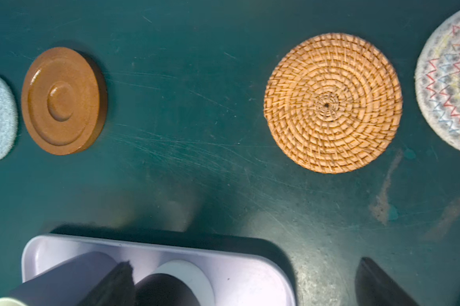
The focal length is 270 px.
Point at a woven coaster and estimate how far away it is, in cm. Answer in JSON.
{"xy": [332, 103], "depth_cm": 21.9}
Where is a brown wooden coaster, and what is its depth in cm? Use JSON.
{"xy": [64, 93], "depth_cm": 29.3}
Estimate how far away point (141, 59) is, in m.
0.272
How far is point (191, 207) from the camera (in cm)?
26.1
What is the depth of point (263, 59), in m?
0.238
